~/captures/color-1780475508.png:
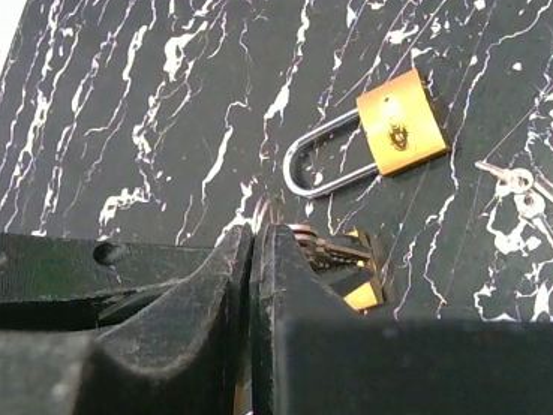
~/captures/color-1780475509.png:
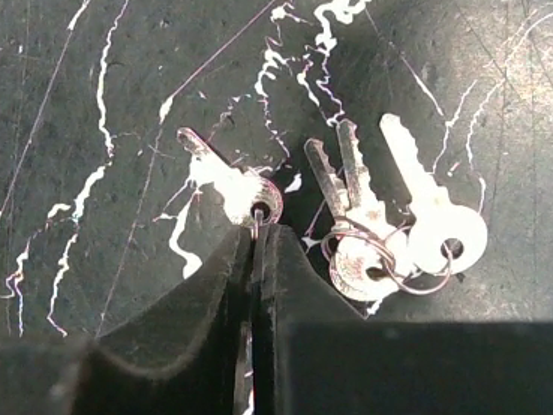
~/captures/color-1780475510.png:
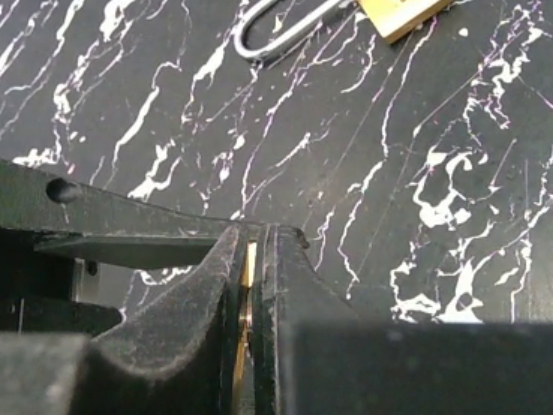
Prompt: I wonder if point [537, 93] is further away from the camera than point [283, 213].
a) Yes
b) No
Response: b

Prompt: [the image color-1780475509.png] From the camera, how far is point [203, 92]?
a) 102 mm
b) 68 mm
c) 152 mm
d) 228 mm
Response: c

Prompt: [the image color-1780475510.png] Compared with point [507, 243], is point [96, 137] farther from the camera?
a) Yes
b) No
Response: a

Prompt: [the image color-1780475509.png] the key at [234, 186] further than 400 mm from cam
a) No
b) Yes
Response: a

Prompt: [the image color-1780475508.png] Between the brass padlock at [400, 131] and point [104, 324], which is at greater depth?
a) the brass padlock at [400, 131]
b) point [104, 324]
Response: a

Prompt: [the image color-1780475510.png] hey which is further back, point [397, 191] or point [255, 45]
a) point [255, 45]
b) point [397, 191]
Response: a

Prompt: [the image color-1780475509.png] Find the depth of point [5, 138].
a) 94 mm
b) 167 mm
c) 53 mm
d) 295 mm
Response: b

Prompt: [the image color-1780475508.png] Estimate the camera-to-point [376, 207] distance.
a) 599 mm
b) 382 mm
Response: b

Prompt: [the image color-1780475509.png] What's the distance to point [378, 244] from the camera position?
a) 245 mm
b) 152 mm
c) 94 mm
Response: b

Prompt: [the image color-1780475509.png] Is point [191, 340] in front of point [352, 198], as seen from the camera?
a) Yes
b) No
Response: a

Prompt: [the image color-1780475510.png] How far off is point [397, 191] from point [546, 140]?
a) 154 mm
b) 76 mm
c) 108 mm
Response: b

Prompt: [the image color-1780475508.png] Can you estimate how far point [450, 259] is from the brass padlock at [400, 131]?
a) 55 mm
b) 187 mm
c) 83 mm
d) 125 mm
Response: c

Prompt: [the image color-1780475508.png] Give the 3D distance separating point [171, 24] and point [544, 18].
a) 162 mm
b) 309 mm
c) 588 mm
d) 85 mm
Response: b

